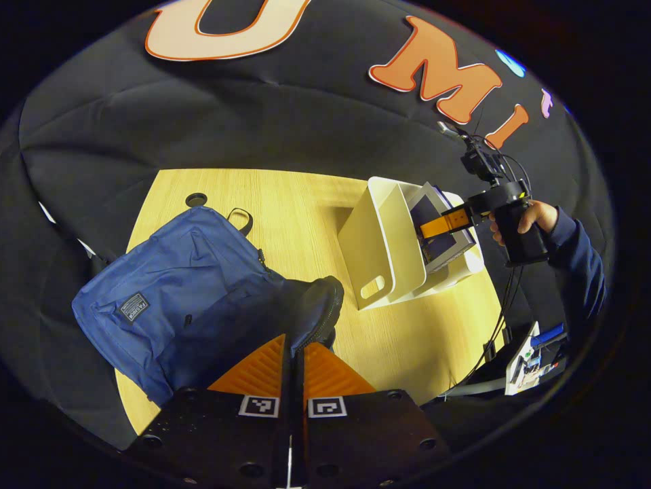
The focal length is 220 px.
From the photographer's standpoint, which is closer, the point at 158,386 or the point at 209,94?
the point at 158,386

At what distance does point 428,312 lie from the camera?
53.3 cm

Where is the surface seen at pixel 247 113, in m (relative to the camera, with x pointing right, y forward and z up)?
(-0.156, 0.381, 0.334)

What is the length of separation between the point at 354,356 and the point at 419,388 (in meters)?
0.24

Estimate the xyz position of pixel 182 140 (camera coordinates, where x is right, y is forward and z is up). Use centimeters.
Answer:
(-33.6, 39.1, 29.9)

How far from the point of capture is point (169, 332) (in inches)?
8.88

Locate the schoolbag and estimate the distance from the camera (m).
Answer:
(181, 291), 0.261 m

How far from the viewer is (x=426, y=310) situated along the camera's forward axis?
53.5 cm

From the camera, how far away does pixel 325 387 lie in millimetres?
79

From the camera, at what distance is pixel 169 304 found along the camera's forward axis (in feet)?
0.80

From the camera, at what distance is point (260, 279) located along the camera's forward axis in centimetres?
33.3

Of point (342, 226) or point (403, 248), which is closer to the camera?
point (403, 248)

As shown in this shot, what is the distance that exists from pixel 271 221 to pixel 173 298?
0.32 meters

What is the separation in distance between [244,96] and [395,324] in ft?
2.19

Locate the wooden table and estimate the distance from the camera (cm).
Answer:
[297, 204], 58.1 cm

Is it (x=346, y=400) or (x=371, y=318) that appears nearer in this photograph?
(x=346, y=400)

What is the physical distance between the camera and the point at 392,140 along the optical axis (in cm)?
54.5

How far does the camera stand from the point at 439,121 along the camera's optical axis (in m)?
0.47

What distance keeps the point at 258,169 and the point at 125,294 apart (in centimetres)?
51.8
